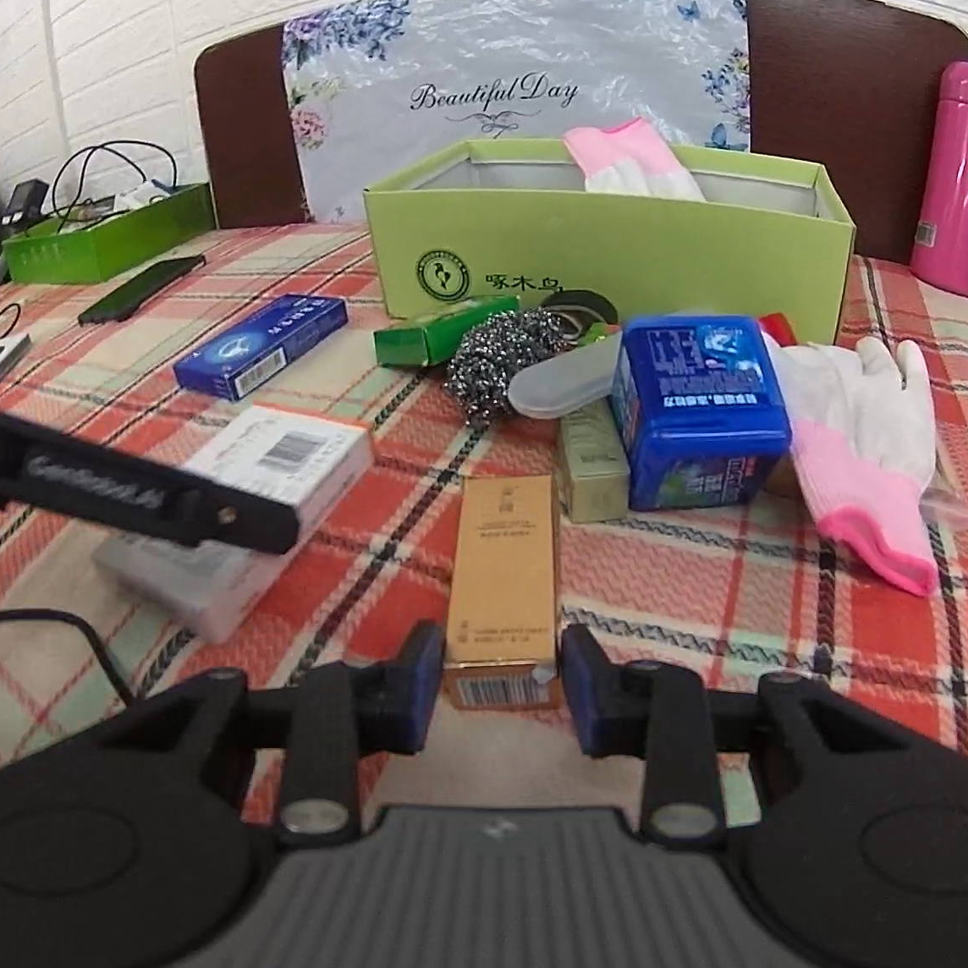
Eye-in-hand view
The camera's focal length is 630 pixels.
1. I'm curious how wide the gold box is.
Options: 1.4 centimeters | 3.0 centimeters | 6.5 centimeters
3.0 centimeters
